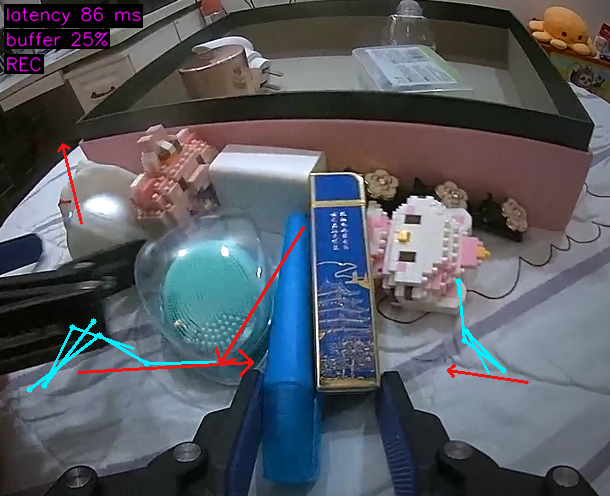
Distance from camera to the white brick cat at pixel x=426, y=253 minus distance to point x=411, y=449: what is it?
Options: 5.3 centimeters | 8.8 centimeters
5.3 centimeters

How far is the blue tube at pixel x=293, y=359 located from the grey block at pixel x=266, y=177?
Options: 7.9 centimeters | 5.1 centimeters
7.9 centimeters

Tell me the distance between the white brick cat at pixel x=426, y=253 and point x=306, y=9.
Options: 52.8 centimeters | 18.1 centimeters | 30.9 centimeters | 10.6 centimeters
30.9 centimeters

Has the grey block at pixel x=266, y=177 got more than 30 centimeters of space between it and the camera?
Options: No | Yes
No

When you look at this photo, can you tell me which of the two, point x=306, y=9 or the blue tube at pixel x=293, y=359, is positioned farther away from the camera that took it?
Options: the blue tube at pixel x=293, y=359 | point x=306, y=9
point x=306, y=9

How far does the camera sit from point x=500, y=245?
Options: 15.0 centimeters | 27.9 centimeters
15.0 centimeters

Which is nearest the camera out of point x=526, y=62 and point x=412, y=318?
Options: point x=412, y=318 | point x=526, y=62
point x=412, y=318

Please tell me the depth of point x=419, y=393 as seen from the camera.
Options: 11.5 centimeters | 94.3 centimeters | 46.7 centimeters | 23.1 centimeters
11.5 centimeters

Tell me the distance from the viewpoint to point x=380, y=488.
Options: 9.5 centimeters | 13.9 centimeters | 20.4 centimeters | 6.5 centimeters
9.5 centimeters

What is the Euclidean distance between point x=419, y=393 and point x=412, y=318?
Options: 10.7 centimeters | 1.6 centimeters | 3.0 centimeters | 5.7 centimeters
3.0 centimeters

